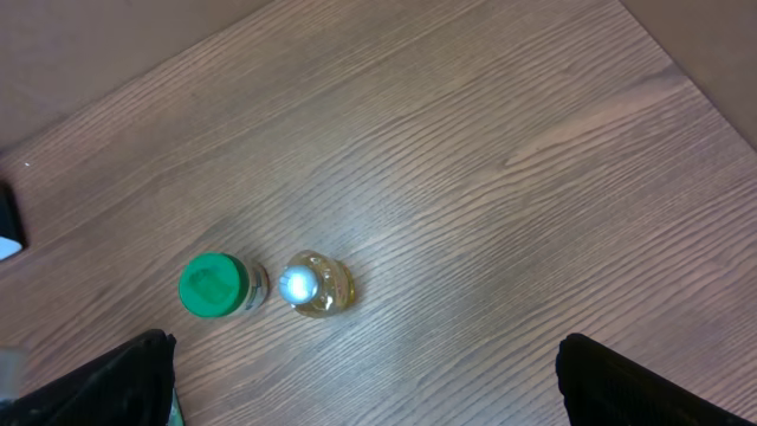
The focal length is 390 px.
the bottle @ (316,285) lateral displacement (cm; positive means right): -5.8
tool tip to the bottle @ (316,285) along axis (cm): 23.2
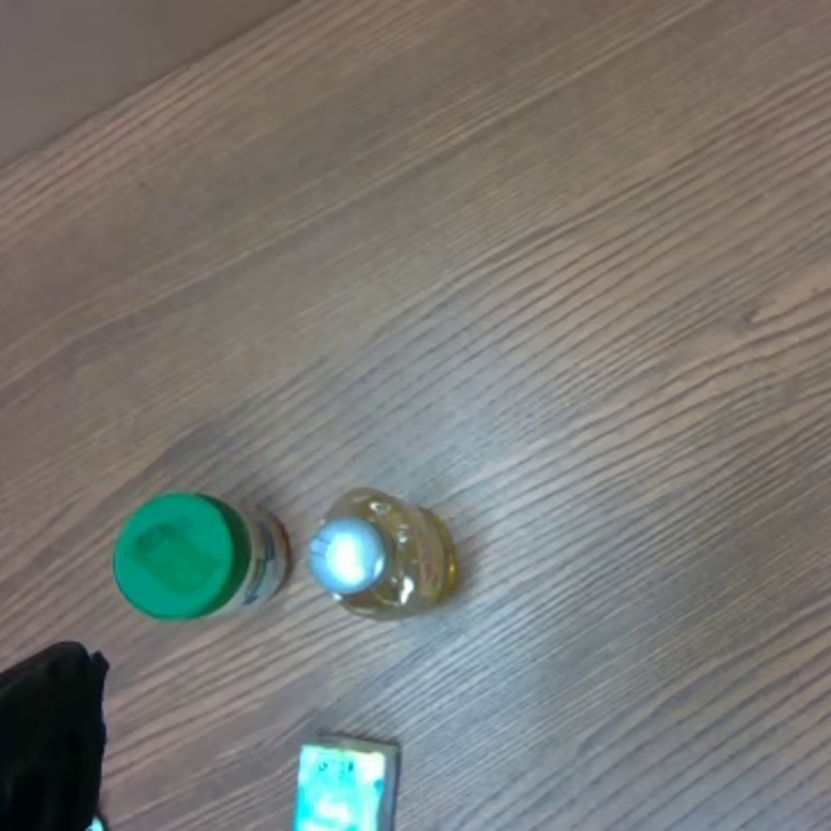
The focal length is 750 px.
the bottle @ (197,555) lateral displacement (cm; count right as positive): -15.7
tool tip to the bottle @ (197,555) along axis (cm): 24.8
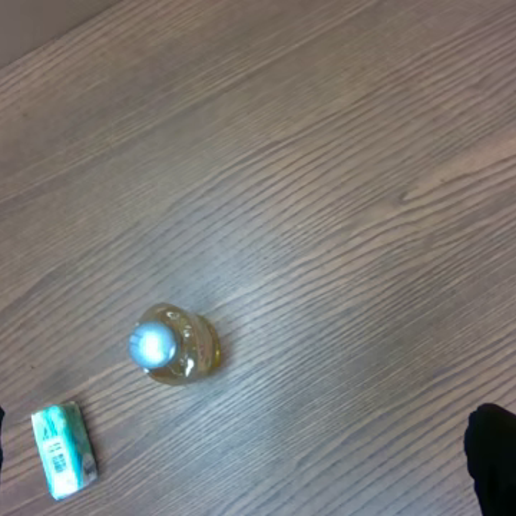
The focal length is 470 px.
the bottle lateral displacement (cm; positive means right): -5.8
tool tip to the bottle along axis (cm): 23.6
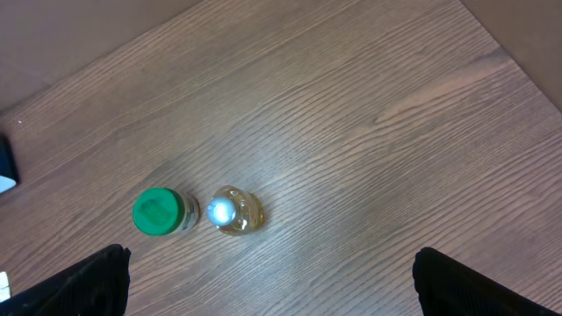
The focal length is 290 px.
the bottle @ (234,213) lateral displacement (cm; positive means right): -5.8
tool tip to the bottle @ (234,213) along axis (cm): 23.4
